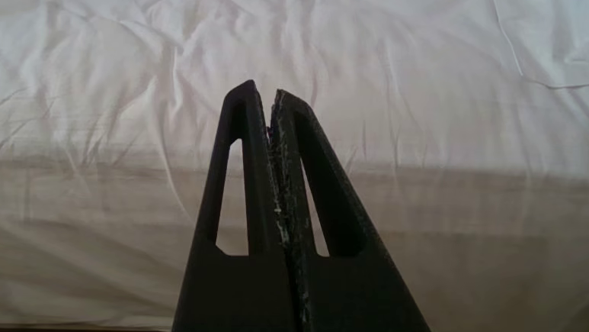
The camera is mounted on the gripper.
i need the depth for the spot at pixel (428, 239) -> 41.6 cm.
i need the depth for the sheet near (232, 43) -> 42.9 cm.
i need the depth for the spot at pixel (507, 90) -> 40.9 cm.
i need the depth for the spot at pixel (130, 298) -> 45.4 cm.
